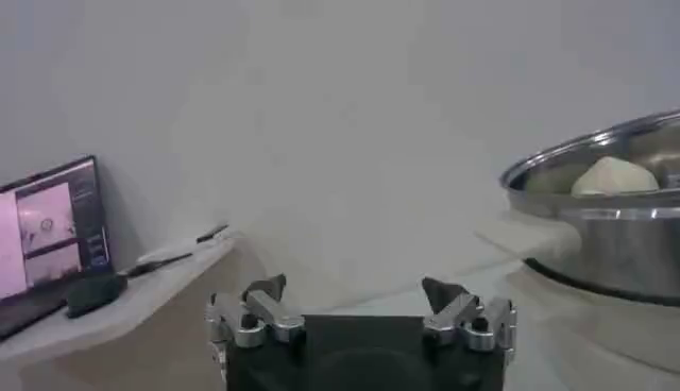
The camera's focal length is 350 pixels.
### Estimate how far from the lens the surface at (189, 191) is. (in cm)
73.0

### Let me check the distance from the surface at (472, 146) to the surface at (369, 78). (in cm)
22.3

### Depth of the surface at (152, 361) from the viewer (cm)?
78.6

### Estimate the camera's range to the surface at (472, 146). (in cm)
62.6

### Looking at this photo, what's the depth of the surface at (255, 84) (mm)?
678

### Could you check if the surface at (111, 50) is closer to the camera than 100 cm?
yes

